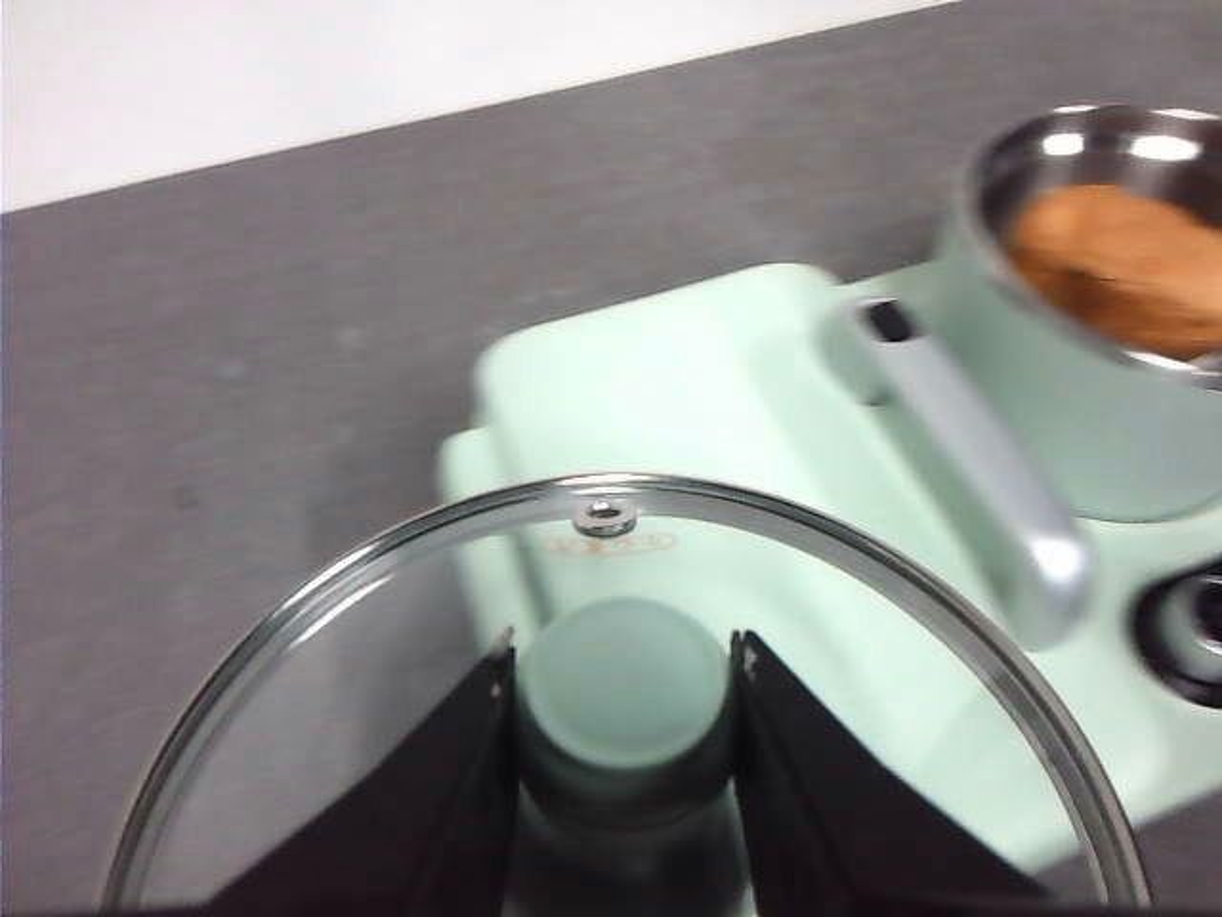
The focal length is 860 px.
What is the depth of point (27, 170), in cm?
54.9
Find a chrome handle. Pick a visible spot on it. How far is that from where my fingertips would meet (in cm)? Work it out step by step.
Where the fingertips would meet: pixel (632, 668), depth ≈ 12.3 cm
Chrome handle: pixel (1028, 545), depth ≈ 26.5 cm
Ahead = object depth − fingertip depth = 26.5 − 12.3 = 14.2 cm
Right of the fingertips ≈ 12.1 cm
Down from the fingertips ≈ -0.4 cm
Total distance = √(ahead² + right² + down²) = √(14.2² + 12.1² + (-0.4)²) = 18.7 cm
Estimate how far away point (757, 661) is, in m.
0.107
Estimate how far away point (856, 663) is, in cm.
17.7
